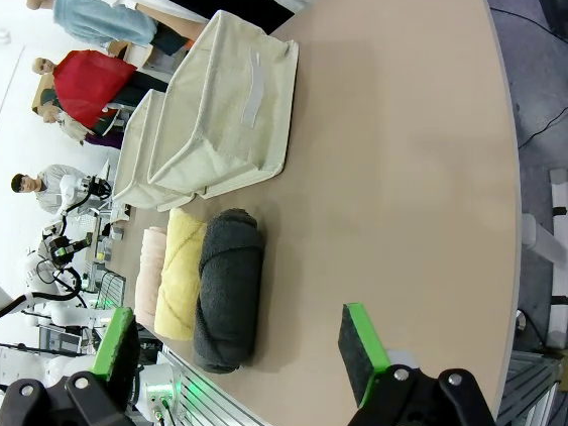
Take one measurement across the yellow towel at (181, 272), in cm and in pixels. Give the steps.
Real size ≈ 21.4 cm
Endpoints: (172, 338), (189, 216)
Apparent size = sqrt((189 - 172)^2 + (338 - 216)^2) = 123 px
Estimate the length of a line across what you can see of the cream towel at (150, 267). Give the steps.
Real size ≈ 21.7 cm
Endpoints: (141, 324), (157, 227)
Apparent size = sqrt((157 - 141)^2 + (324 - 227)^2) = 98 px
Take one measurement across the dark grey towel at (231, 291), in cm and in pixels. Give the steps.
Real size ≈ 7.4 cm
Endpoints: (201, 288), (258, 294)
Apparent size = sqrt((258 - 201)^2 + (294 - 288)^2) = 57 px
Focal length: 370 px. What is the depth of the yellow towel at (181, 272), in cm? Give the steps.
Distance = focal length * real size / apparent size = 370 * 21.4 / 123 = 64.4 cm
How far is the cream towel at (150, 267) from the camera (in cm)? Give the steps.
Distance = focal length * real size / apparent size = 370 * 21.7 / 98 = 81.9 cm
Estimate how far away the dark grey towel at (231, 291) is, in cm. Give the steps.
Distance = focal length * real size / apparent size = 370 * 7.4 / 57 = 48.0 cm
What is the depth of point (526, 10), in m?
0.910
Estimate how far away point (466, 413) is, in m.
0.074
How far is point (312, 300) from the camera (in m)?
0.394
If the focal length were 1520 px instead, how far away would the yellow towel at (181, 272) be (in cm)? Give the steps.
Distance = focal length * real size / apparent size = 1520 * 21.4 / 123 = 264.5 cm
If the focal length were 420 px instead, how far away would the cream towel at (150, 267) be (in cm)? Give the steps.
Distance = focal length * real size / apparent size = 420 * 21.7 / 98 = 93.0 cm
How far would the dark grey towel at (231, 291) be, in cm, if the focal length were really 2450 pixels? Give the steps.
Distance = focal length * real size / apparent size = 2450 * 7.4 / 57 = 318.1 cm
